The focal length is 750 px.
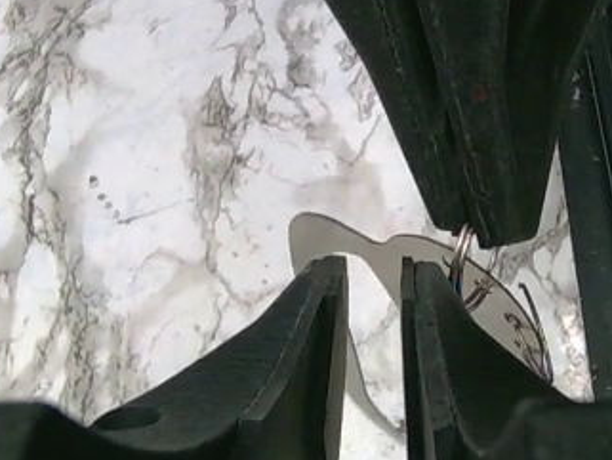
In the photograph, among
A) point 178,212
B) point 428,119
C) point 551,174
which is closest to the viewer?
point 428,119

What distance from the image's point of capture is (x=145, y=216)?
1.447 ft

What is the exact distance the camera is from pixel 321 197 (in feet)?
1.408

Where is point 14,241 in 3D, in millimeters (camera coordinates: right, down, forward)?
(-163, 6, 447)

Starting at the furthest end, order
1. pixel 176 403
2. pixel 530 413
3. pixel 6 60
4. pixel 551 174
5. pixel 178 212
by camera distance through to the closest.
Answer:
pixel 6 60
pixel 178 212
pixel 551 174
pixel 176 403
pixel 530 413

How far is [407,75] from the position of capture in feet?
0.370

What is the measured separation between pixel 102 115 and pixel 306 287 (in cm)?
38.4

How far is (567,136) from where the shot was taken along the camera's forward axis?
1.402 feet

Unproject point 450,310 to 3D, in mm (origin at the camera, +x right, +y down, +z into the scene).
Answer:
(22, 12, 112)

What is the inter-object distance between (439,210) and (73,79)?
414 mm

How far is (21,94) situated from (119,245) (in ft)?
0.454

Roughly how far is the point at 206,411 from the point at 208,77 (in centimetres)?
42.4

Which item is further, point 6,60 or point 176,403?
point 6,60

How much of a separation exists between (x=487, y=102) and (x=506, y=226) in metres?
0.030

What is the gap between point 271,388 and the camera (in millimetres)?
86

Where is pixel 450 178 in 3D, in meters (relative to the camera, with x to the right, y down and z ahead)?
(0.025, -0.009, 0.128)

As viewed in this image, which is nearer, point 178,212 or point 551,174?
point 551,174

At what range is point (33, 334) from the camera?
417 millimetres

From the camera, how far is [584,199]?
1.335 ft

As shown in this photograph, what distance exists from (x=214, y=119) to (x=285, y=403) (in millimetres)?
397

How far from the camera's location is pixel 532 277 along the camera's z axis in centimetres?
38.6

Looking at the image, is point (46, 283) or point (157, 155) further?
point (157, 155)

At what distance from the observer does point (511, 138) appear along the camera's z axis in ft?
0.389
